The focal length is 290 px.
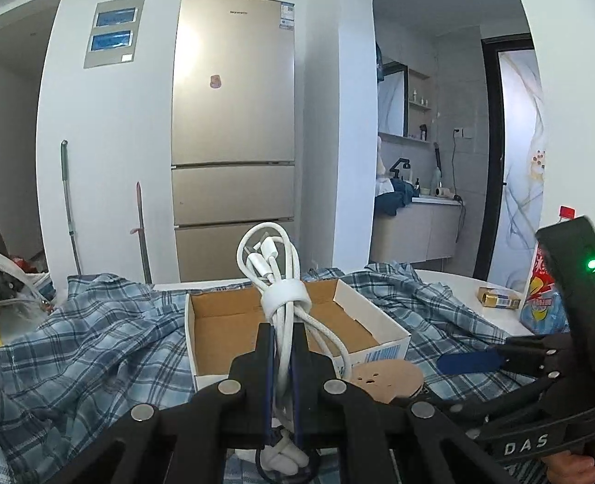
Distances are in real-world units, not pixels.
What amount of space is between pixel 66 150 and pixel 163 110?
64.0cm

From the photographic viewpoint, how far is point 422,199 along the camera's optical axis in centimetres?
158.1

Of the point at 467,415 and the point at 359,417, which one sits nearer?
the point at 359,417

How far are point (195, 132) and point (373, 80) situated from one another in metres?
0.965

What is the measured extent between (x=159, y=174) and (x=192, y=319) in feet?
4.474

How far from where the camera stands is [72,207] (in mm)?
1275

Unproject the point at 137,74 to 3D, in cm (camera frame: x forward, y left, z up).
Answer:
(123.6, 89.7, 98.7)

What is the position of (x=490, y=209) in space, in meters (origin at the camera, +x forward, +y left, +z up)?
(1.724, -1.418, 0.256)

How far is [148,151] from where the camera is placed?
139.1 centimetres

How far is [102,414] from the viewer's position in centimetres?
17.9

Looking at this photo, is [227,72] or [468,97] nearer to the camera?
[227,72]

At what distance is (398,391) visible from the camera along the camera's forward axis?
0.211 m

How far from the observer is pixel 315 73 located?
1470 mm

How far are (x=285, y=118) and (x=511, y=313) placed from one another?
109.0 centimetres

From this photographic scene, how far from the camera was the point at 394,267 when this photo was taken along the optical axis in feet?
1.931

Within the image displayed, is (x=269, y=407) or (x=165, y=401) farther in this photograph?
(x=165, y=401)

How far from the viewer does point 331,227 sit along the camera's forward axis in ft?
4.895
